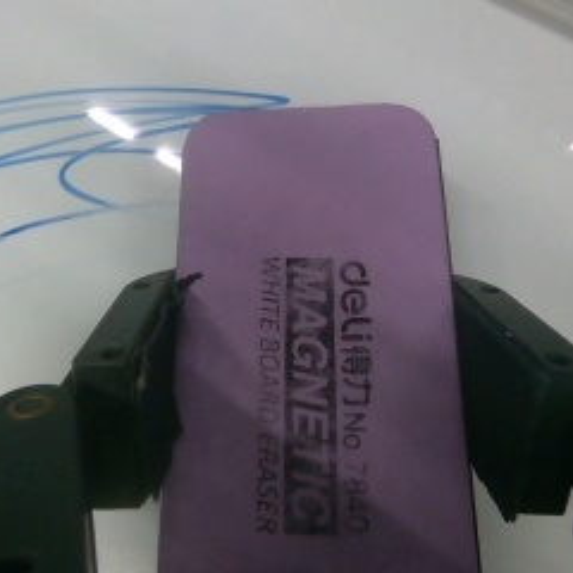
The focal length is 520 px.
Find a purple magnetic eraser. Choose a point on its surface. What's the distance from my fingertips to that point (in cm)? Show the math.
Where the fingertips would meet: pixel (298, 316), depth ≈ 11.2 cm
Purple magnetic eraser: pixel (318, 483), depth ≈ 7.8 cm
Ahead = object depth - fingertip depth = 7.8 - 11.2 = -3.4 cm
Right of the fingertips ≈ 0.0 cm
Down from the fingertips ≈ 2.3 cm
Straight-line distance = sqrt(ahead^2 + right^2 + down^2) = sqrt((-3.4)^2 + 0.0^2 + 2.3^2) = 4.1 cm
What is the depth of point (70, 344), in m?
0.12
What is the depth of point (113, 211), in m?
0.13
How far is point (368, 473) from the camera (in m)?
0.08
